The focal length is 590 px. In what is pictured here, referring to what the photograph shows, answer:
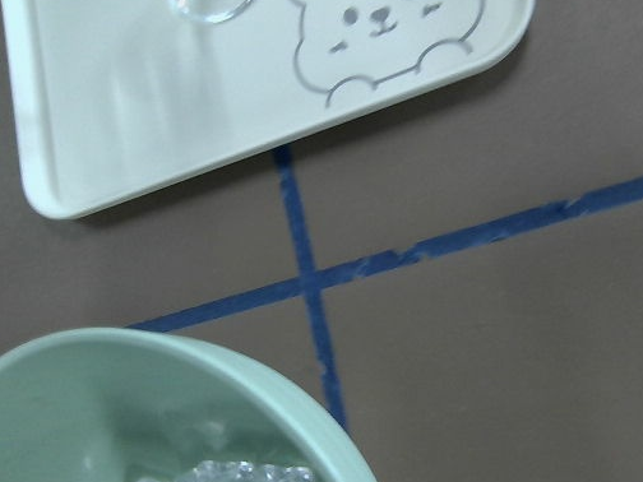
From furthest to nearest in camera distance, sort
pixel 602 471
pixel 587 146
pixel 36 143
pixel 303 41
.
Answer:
pixel 36 143 > pixel 303 41 > pixel 587 146 > pixel 602 471

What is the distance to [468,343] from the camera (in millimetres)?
280

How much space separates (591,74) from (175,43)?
0.23 metres

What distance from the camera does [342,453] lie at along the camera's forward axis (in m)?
0.20

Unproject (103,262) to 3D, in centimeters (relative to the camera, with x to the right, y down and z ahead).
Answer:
(-13.2, 1.3, 36.3)

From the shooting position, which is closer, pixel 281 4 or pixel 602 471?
pixel 602 471

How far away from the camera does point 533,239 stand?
0.28 meters

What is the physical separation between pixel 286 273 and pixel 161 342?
137 millimetres

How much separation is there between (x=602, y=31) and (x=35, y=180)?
1.090ft

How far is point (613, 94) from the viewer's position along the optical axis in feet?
0.89

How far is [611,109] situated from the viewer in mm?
272

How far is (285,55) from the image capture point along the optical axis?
1.099 feet

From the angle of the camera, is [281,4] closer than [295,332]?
No

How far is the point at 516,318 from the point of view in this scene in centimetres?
27.4

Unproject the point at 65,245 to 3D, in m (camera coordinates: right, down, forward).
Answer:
(-0.160, 0.003, 0.376)

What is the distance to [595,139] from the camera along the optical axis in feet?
0.89

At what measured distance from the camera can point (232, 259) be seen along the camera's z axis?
13.08 inches

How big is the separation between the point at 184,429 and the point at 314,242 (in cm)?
14.1

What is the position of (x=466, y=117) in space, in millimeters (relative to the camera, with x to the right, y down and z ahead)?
(73, -62, 295)

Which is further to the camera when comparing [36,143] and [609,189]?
[36,143]

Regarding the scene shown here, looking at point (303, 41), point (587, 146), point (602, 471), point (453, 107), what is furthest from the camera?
point (303, 41)

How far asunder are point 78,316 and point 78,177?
3.39 inches

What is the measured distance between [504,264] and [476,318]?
29mm
